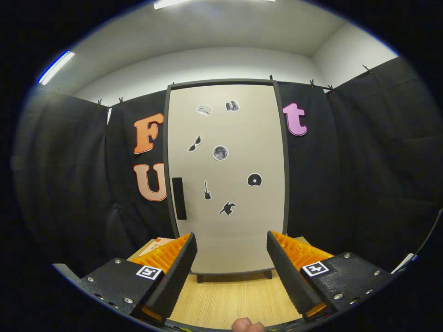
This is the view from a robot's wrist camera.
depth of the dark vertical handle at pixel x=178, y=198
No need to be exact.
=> About 10 inches.
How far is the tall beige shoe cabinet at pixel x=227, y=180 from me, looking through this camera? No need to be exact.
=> It's 10 inches away.
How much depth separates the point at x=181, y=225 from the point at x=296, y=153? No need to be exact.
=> About 10 inches further away.
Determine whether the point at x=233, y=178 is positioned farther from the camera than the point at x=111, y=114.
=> no
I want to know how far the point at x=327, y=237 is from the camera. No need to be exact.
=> Close to 20 inches.
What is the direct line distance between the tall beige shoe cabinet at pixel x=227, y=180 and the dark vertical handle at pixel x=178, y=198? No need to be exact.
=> I'd say 3 inches.
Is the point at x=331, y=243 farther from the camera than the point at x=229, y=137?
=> yes
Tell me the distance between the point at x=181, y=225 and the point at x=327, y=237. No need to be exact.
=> Estimated: 26 inches.
